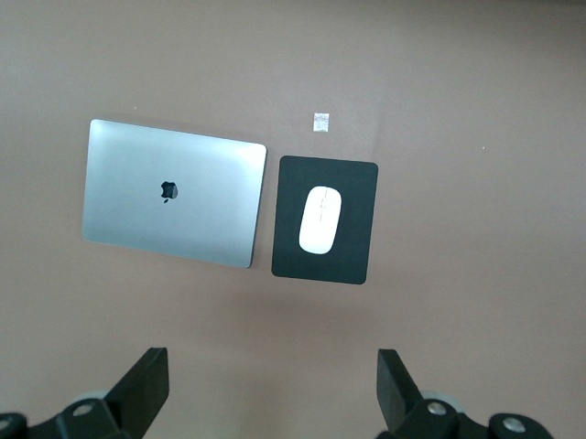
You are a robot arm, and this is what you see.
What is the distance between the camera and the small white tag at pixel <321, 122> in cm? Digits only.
57.8
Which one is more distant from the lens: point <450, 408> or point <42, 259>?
point <42, 259>
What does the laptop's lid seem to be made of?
It looks like smooth, silvery metal.
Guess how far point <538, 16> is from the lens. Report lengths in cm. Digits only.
53.7
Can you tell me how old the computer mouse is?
I can't tell its age from this photo.
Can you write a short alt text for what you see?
A closed silver laptop beside a white mouse on a dark mouse pad, seen from above with two black gripper fingers at the bottom edge.
